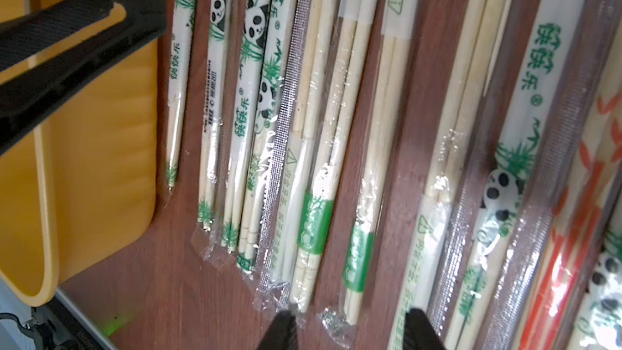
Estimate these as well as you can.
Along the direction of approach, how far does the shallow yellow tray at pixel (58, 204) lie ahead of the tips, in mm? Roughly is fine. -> Roughly 78 mm
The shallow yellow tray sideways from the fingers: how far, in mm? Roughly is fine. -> Left: 142 mm
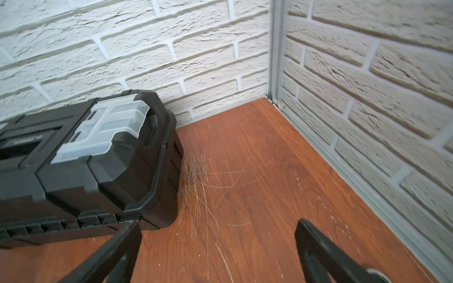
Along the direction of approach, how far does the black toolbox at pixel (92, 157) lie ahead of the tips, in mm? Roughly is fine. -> Roughly 100 mm
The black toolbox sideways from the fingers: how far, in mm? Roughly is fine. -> Left: 158 mm
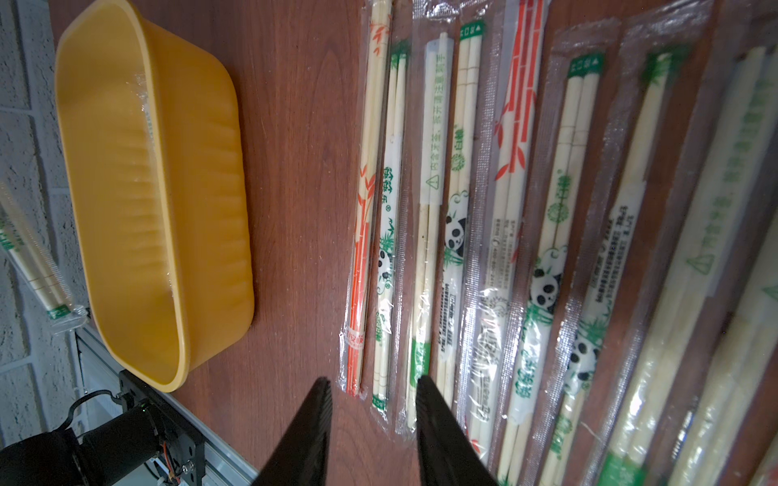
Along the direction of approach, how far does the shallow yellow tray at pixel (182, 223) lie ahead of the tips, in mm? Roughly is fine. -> Roughly 87 mm
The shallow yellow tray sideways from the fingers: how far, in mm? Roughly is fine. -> Left: 119 mm
